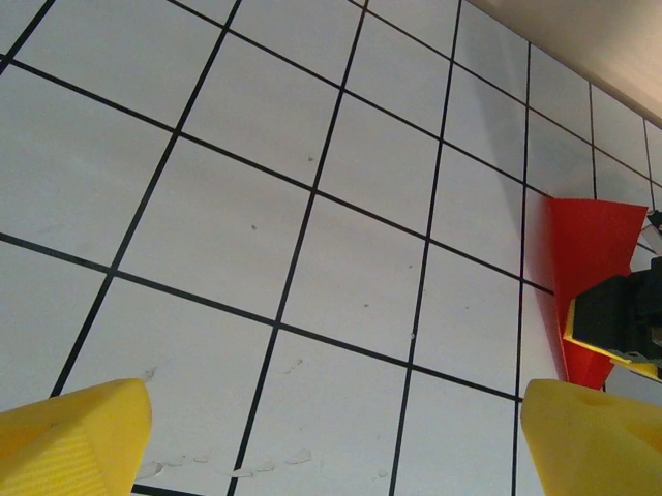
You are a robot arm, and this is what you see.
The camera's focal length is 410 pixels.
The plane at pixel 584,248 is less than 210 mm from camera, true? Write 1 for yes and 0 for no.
0
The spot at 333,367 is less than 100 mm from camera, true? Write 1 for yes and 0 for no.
0
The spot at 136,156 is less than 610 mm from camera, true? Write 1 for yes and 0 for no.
1
